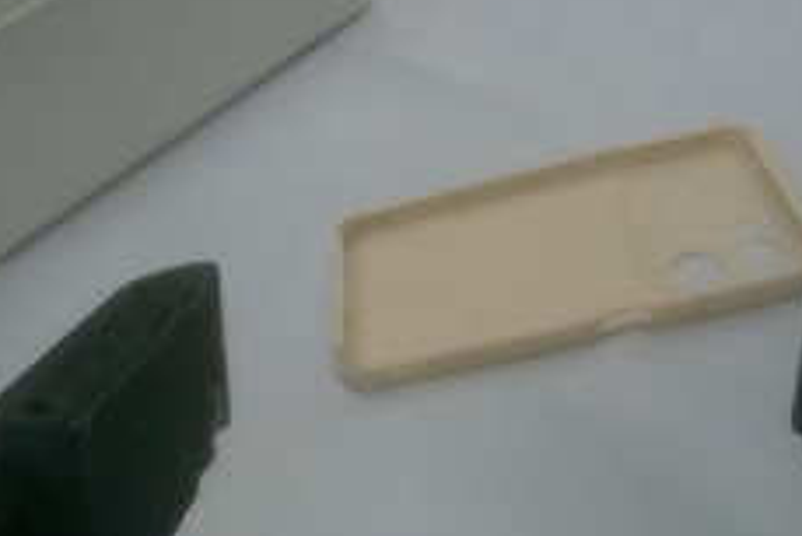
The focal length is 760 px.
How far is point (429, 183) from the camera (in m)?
0.33
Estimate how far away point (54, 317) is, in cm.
32.3
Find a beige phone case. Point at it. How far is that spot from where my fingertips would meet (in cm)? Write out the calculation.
Where the fingertips would meet: pixel (500, 296), depth ≈ 11.2 cm
Beige phone case: pixel (660, 232), depth ≈ 27.8 cm
Ahead = object depth − fingertip depth = 27.8 − 11.2 = 16.6 cm
Right of the fingertips ≈ 7.2 cm
Down from the fingertips ≈ -1.4 cm
Total distance = √(ahead² + right² + down²) = √(16.6² + 7.2² + (-1.4)²) = 18.1 cm
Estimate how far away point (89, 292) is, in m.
0.33
